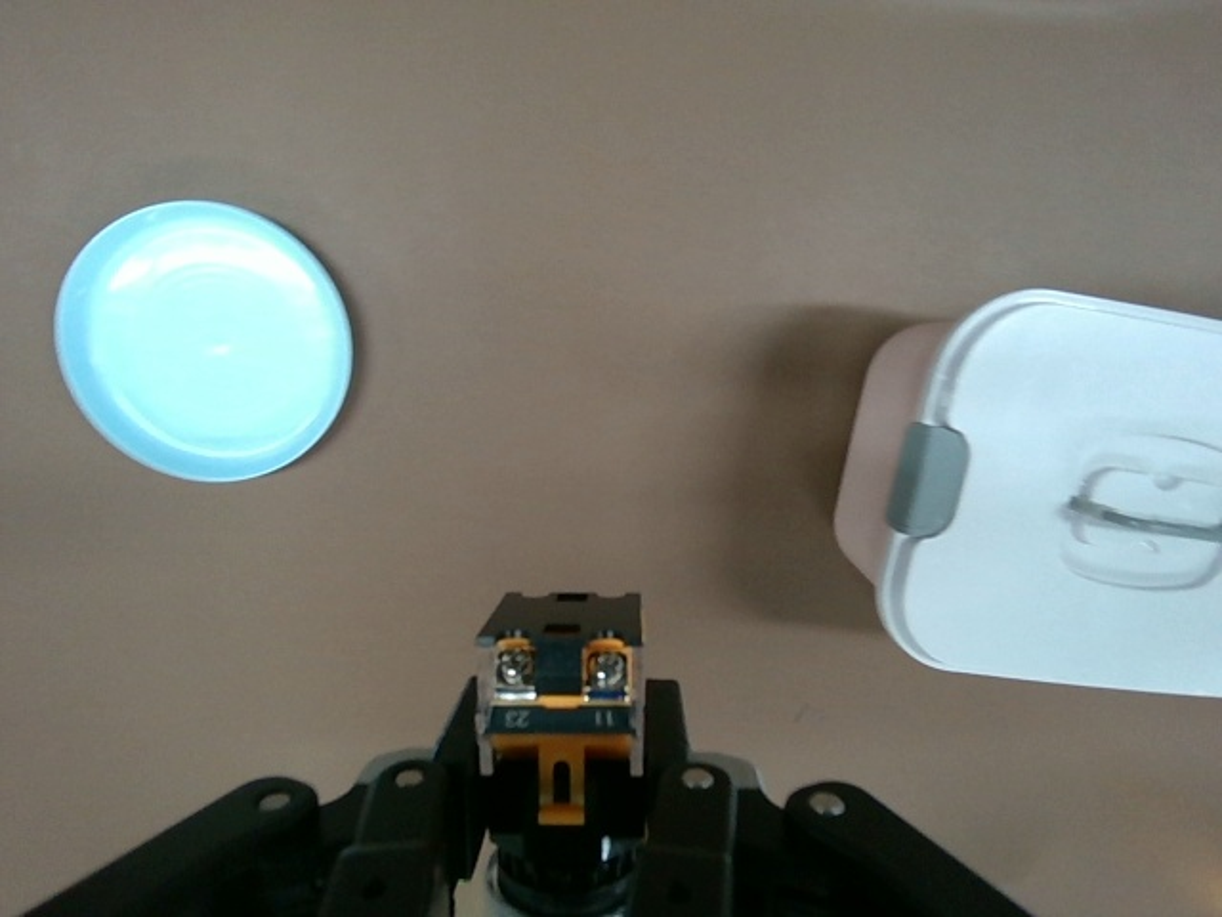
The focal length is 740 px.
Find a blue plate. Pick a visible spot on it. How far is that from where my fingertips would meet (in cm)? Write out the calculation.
Where the fingertips would meet: at (570, 746), depth ~ 16.4 cm
Blue plate: at (201, 323), depth ~ 50.2 cm
Ahead = object depth - fingertip depth = 50.2 - 16.4 = 33.8 cm
Right of the fingertips ~ -27.4 cm
Down from the fingertips ~ -16.0 cm
Straight-line distance = sqrt(ahead**2 + right**2 + down**2) = sqrt(33.8**2 + (-27.4)**2 + (-16.0)**2) = 46.4 cm
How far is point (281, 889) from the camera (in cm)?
10.5
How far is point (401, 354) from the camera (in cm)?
52.5
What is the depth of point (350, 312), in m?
0.515
